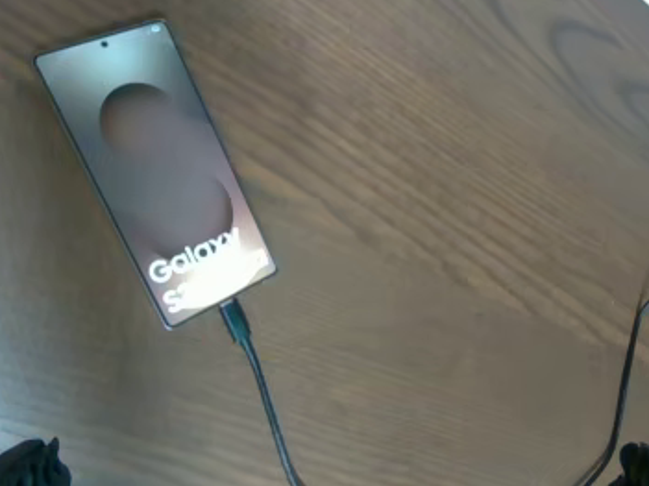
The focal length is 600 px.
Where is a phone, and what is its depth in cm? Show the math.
Position in the image: (130, 106)
Opposite edges: (97, 37), (223, 300)
Size in pixels = sqrt((223 - 97)^2 + (300 - 37)^2) = 292 px
Physical size ≈ 16.1 cm
Distance = focal length * physical size / size in pixels = 600 * 16.1 / 292 = 33.1 cm
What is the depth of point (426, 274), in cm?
45.0
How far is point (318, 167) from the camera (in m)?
0.40
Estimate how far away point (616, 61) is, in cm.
58.3
